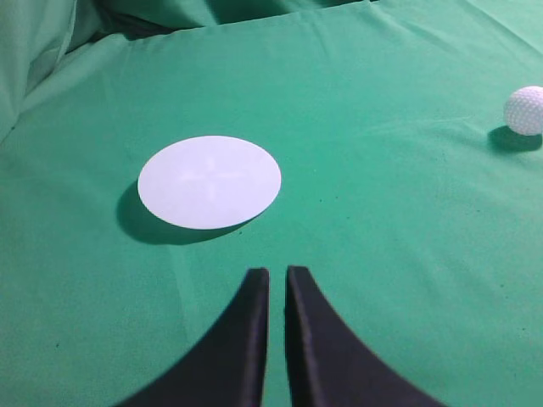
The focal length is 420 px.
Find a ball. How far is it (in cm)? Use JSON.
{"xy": [524, 109], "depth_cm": 33.1}
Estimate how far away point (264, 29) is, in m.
0.630
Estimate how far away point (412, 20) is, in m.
0.583
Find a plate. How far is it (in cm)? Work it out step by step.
Pixel: (209, 181)
Opposite edges: (137, 182), (281, 182)
Size in pixels = 281 - 137 = 144 px
Real size ≈ 11.8 cm
Distance from the camera = focal length * real size / size in pixels = 420 * 11.8 / 144 = 34.4 cm
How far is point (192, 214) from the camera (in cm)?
31.7
